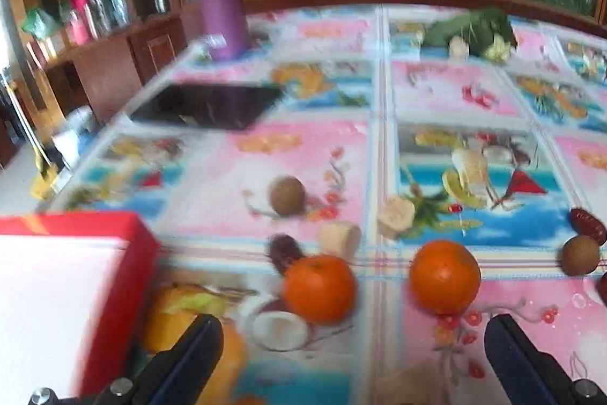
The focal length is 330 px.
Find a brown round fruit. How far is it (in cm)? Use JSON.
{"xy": [579, 256], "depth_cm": 15.1}
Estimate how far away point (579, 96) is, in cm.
31.8
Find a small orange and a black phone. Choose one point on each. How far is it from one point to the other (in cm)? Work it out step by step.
Small orange: at (445, 278), depth ≈ 13.5 cm
Black phone: at (207, 106), depth ≈ 28.3 cm
Difference across the image ≈ 22.5 cm
Depth difference = 28.3 − 13.5 = 14.8 cm
Distance = √(difference across the image² + depth difference²) = √(22.5² + 14.8²) = 26.9 cm
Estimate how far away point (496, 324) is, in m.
0.102
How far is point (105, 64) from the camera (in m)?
1.034
